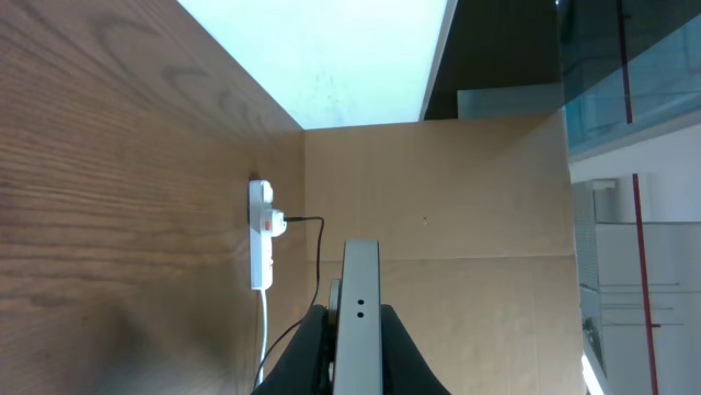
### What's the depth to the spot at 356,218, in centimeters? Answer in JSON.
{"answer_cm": 110.6}

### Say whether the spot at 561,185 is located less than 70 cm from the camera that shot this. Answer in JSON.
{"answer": false}

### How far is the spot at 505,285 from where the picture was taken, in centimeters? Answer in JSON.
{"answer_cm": 101.5}

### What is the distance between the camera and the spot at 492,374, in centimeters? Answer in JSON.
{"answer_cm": 99.4}

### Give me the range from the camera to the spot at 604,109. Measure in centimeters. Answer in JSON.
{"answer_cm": 288.9}

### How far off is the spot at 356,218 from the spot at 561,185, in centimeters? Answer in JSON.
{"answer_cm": 59.9}

